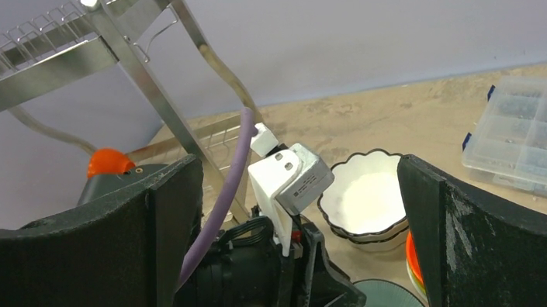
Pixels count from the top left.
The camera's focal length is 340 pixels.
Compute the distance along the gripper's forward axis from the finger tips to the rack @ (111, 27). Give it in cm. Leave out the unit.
19.9

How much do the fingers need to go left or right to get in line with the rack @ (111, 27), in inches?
7.4 to the left

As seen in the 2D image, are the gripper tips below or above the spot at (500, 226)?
above

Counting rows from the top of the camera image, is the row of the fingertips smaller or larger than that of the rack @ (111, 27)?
larger

